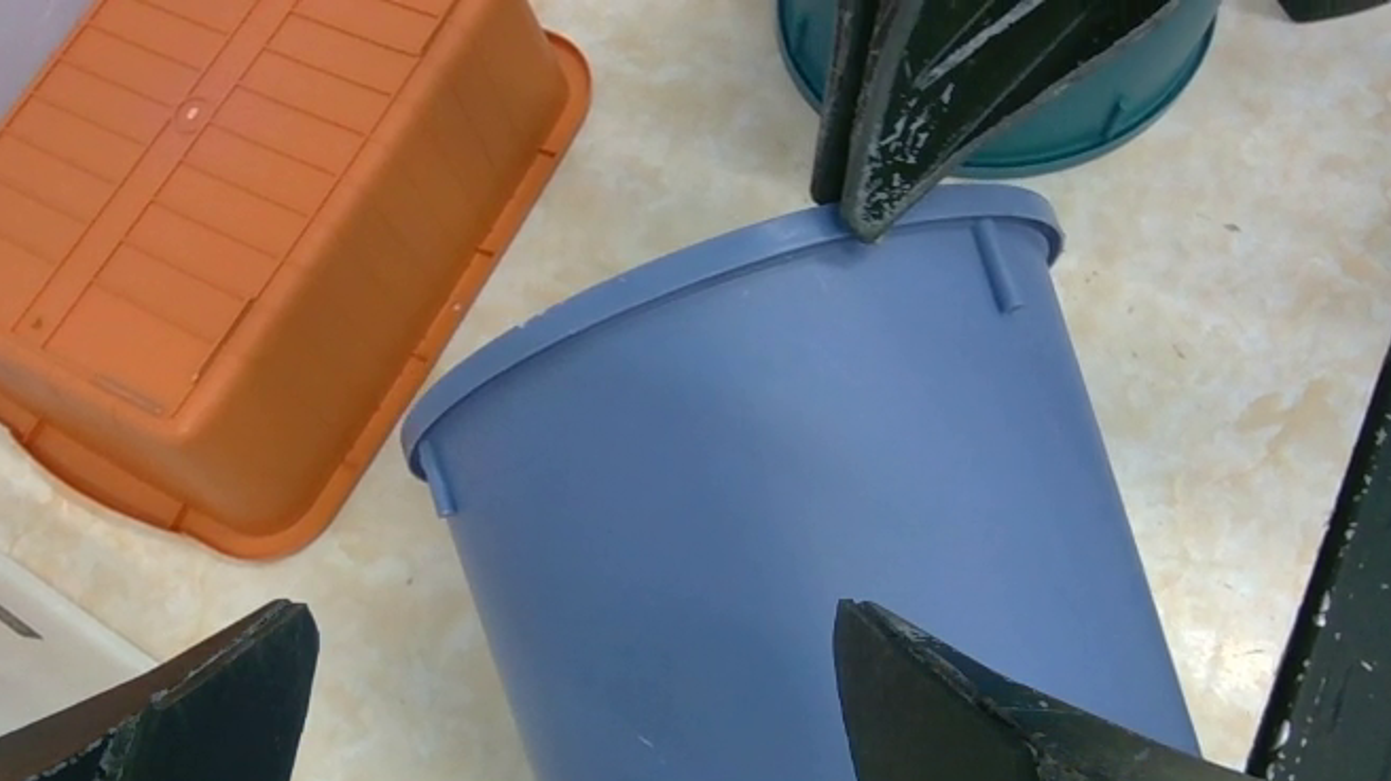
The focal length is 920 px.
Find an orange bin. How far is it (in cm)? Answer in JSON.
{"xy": [221, 227], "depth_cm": 45.5}
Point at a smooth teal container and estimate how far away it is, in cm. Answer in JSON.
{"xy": [1112, 104], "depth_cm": 48.3}
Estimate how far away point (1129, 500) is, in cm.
45.1
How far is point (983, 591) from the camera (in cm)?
22.8
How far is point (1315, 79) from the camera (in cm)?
50.1
